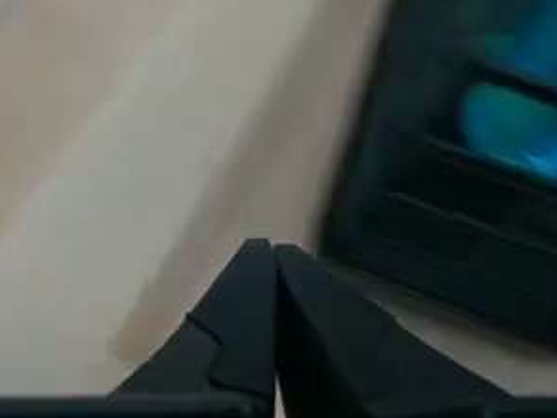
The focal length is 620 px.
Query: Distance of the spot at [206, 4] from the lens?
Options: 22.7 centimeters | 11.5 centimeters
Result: 22.7 centimeters
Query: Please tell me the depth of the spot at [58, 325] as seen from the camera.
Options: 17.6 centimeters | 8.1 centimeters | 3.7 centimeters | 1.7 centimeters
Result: 17.6 centimeters
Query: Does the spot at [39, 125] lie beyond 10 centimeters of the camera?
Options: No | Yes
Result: Yes
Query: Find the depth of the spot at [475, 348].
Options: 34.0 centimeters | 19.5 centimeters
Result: 19.5 centimeters
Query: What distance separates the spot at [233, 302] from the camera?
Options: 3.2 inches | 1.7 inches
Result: 3.2 inches
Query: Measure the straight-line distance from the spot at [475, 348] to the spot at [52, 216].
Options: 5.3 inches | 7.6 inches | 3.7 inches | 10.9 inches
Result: 5.3 inches
